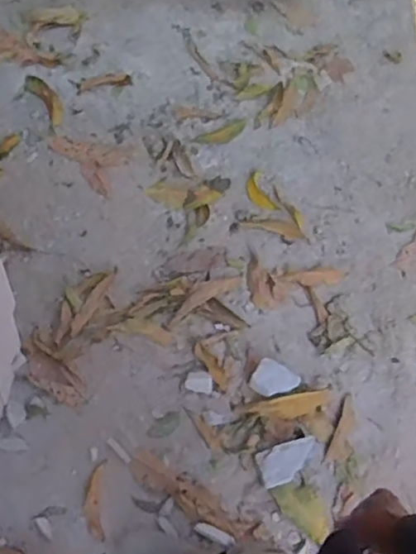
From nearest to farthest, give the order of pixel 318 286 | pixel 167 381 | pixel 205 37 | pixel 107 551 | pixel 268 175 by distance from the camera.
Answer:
pixel 107 551, pixel 167 381, pixel 318 286, pixel 268 175, pixel 205 37

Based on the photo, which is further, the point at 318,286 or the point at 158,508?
the point at 318,286

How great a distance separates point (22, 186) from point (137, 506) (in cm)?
91.5

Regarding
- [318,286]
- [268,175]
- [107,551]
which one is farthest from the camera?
[268,175]

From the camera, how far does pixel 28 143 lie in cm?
182.8

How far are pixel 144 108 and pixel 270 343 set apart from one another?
2.812ft

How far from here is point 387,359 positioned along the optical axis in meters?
1.60

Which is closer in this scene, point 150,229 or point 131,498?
point 131,498

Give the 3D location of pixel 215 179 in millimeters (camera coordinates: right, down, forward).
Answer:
(22, -284, 1834)

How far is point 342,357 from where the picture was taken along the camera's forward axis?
5.214 feet

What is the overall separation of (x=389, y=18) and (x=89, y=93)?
1.09m

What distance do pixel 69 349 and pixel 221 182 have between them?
0.66m

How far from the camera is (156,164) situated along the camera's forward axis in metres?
1.86

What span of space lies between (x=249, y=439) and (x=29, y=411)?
49.5cm

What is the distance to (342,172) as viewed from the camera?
6.225 ft

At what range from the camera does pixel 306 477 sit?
1.43 m

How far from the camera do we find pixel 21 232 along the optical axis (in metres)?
1.68

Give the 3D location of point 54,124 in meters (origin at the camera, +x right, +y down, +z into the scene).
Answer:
(-0.460, -0.459, 1.880)

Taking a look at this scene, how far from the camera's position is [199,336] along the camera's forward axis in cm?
156.9

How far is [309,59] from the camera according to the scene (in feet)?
7.02

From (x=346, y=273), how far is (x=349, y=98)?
67.2 centimetres

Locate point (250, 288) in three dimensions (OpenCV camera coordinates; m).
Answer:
(0.111, 0.029, 1.660)

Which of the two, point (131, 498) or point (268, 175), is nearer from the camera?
point (131, 498)
